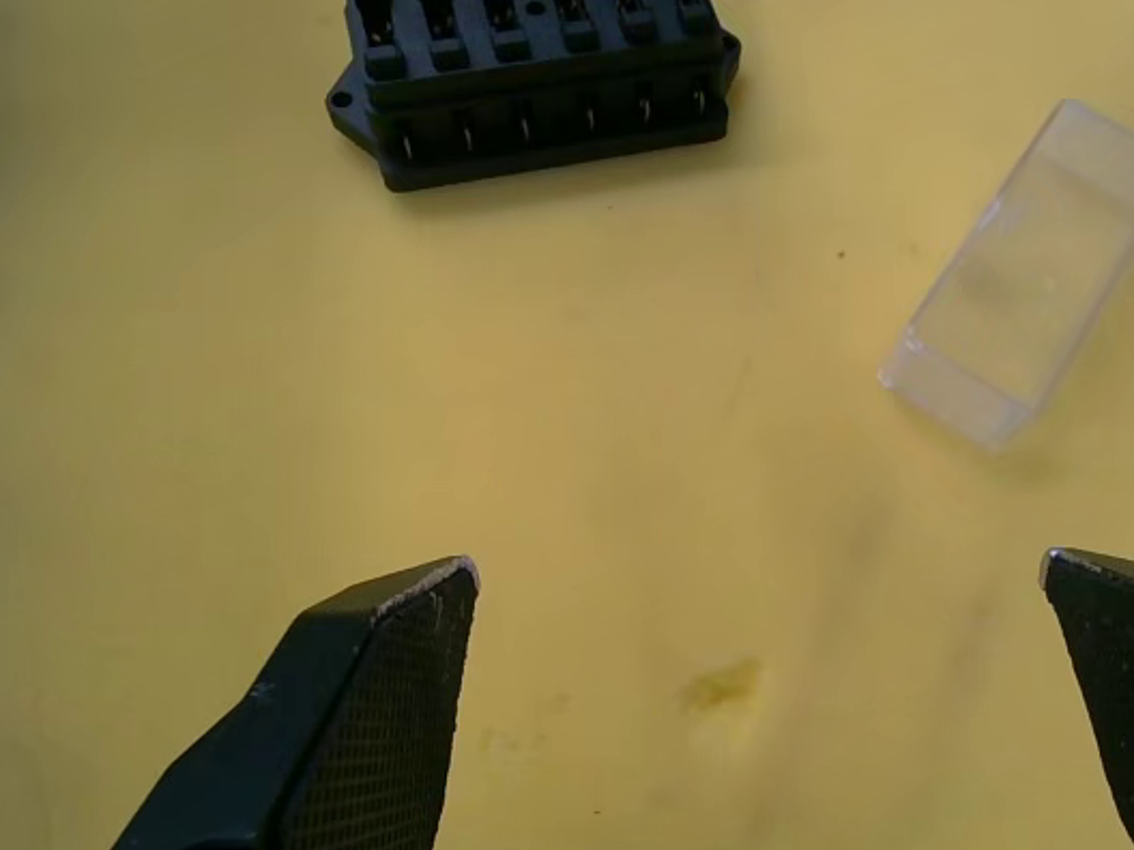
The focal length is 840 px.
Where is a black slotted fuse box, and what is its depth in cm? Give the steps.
Position in the image: (460, 86)
Edges: (329, 93), (724, 93)
Apparent span = 724 − 329 = 395 px
Real span ≈ 10.0 cm
Distance from the camera = focal length × real span ÷ apparent span = 840 × 10.0 ÷ 395 = 21.3 cm
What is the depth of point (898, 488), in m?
0.196
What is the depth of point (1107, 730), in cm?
9.0
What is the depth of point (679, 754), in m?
0.170
